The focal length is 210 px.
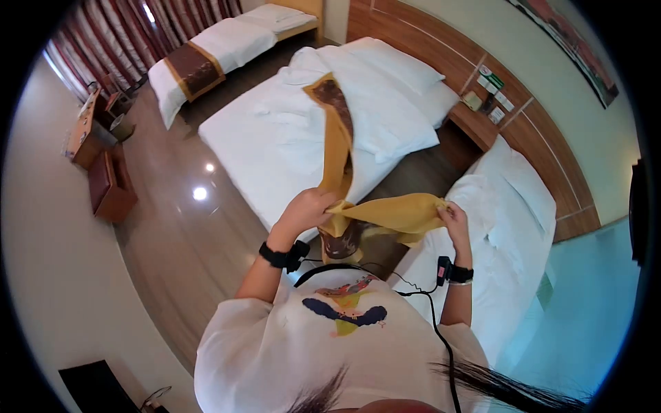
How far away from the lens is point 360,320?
0.866 ft

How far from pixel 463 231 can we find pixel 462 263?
0.234 feet

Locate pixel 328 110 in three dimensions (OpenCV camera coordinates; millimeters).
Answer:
(18, -471, 878)

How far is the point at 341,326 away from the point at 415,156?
1.48 m

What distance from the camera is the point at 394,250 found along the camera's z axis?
54.44 inches

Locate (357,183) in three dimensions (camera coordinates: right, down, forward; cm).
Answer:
(18.4, -17.4, 118.6)

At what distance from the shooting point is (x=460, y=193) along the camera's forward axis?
3.716 feet

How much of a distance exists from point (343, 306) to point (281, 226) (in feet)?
0.59

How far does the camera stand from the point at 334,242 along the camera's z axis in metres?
0.54

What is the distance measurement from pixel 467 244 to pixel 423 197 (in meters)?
0.16

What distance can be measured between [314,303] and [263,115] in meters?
1.27

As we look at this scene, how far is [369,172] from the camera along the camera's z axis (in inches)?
46.05

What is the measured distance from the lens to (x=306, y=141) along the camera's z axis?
3.909ft

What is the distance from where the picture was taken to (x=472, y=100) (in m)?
1.22

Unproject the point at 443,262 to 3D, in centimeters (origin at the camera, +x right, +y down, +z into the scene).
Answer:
(27.7, 11.2, 42.7)

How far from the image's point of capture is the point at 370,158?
3.797ft

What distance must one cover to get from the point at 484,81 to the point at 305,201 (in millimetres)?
1793

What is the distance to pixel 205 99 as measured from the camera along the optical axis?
1.47 m
